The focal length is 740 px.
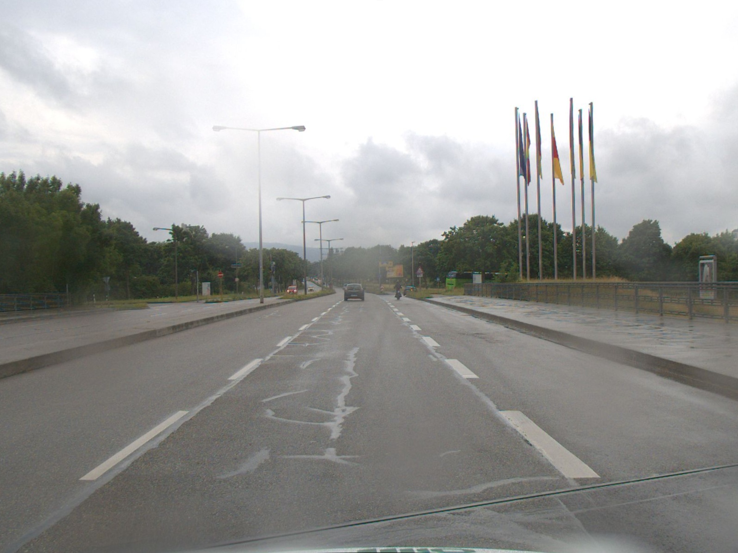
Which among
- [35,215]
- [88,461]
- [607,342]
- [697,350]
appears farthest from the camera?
[35,215]

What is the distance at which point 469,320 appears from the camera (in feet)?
91.2

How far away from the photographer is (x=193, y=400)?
9.13 m

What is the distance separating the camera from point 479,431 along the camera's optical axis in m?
7.30

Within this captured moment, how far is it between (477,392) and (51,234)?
149 ft

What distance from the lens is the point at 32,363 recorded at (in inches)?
492

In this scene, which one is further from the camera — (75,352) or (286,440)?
(75,352)

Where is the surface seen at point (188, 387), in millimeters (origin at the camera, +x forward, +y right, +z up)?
(10260, -2478, -1459)

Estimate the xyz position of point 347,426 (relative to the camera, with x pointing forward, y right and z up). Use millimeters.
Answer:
(7579, -219, -1451)

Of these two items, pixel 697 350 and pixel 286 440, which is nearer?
pixel 286 440

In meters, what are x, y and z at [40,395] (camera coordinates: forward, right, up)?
(9.57, -4.20, -1.45)

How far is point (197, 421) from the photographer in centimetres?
771

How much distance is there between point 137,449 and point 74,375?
222 inches

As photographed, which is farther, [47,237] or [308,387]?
[47,237]

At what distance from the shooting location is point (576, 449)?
20.8ft

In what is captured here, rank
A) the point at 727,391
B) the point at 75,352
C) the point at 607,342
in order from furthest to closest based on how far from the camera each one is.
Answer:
the point at 607,342 > the point at 75,352 > the point at 727,391

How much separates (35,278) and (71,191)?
10.9m

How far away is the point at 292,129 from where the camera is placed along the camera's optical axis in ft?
149

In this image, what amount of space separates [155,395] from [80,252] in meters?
46.2

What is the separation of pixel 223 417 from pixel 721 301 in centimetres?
1625

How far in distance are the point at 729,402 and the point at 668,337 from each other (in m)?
6.92

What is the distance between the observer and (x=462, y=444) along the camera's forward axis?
6667 millimetres

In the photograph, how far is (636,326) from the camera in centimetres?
1867
